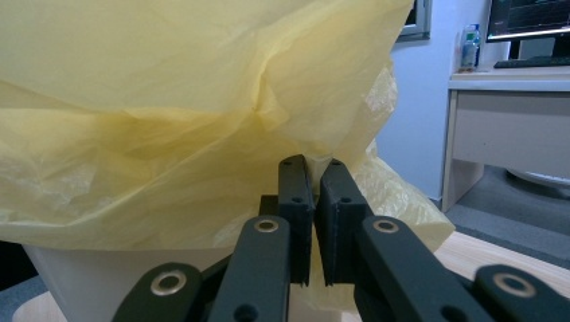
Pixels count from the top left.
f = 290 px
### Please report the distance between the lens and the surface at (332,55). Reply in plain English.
Relative to the camera, the surface at (332,55) sits at a depth of 10.1 centimetres.

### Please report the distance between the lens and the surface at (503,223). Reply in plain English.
Relative to the camera, the surface at (503,223) sits at a depth of 144.1 centimetres.

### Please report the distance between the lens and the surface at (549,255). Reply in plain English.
Relative to the camera, the surface at (549,255) sits at a depth of 121.4 centimetres.

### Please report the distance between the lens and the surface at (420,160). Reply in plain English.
Relative to the camera, the surface at (420,160) sits at a depth of 158.3 centimetres.

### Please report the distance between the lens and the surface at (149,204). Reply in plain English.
Relative to the camera, the surface at (149,204) sits at a depth of 12.5 centimetres.

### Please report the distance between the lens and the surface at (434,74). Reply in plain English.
Relative to the camera, the surface at (434,74) sits at a depth of 138.7 centimetres.

